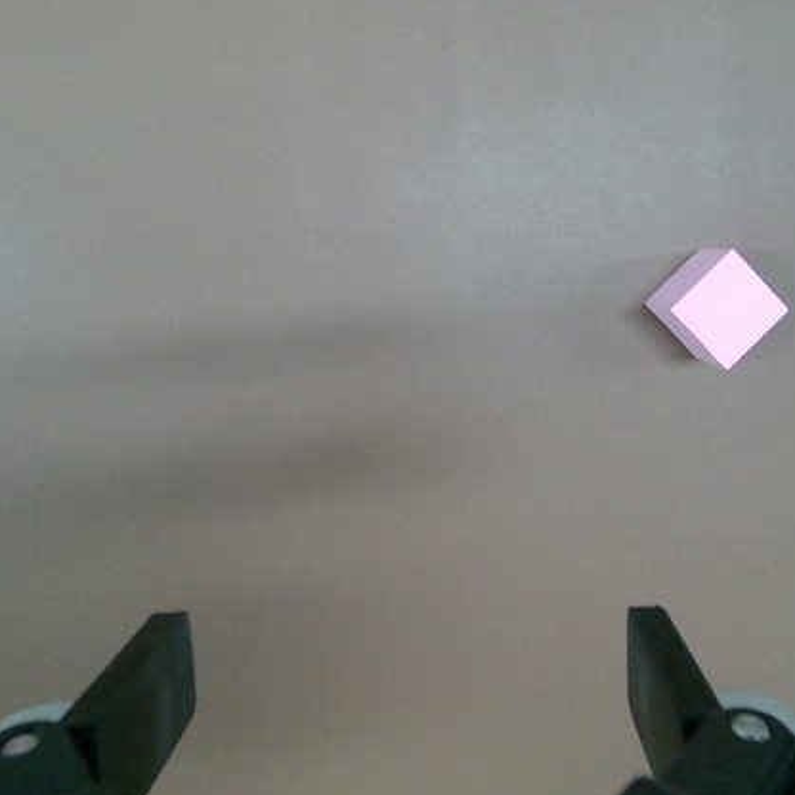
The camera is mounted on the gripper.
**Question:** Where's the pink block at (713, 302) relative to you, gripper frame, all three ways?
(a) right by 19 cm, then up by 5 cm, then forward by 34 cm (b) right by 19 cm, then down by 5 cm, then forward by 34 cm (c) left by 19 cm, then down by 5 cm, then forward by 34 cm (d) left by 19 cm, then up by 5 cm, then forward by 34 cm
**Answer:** a

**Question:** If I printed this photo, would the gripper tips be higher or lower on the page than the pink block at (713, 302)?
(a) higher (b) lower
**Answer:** b

